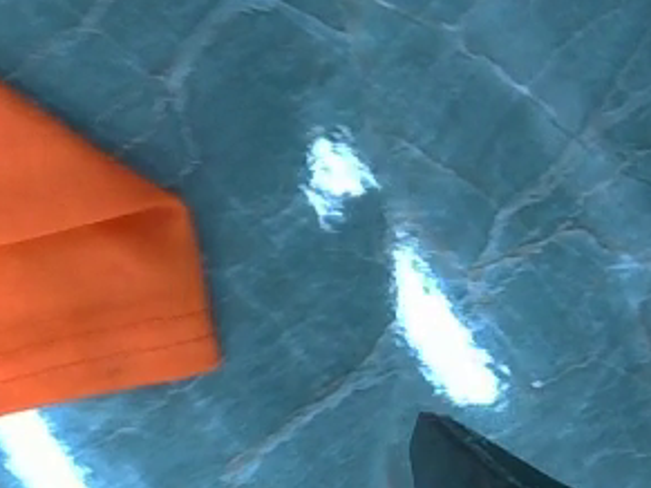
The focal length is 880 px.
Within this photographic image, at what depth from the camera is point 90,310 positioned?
186 millimetres

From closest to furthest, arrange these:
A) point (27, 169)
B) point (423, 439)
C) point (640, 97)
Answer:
point (423, 439), point (27, 169), point (640, 97)

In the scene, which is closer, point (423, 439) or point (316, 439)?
point (423, 439)

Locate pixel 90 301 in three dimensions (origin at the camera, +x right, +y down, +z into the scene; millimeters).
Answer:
(-51, 12, 186)

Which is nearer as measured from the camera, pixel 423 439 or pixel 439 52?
pixel 423 439

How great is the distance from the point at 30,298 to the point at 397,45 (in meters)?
0.095

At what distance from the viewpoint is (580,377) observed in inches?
8.03

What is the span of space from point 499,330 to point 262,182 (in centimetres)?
6.2

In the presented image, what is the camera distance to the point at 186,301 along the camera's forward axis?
187 millimetres

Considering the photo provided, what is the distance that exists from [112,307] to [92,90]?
0.047 m

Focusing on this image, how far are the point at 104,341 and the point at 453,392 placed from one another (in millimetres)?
79

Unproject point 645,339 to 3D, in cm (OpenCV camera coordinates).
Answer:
(7.0, 2.2, 20.4)

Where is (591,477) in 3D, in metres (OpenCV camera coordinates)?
(0.061, 0.054, 0.207)

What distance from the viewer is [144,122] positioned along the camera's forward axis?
7.43 inches

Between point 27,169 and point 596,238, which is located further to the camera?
point 596,238

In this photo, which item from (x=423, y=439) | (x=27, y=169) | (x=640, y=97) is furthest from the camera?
(x=640, y=97)

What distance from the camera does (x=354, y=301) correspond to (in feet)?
0.647

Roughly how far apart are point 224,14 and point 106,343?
7.5 cm

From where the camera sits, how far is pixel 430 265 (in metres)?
0.198

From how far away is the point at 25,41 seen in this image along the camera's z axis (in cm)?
18.4

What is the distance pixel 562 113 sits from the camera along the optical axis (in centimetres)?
19.7

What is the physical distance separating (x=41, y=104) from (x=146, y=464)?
8.5 centimetres

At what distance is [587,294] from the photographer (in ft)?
0.663
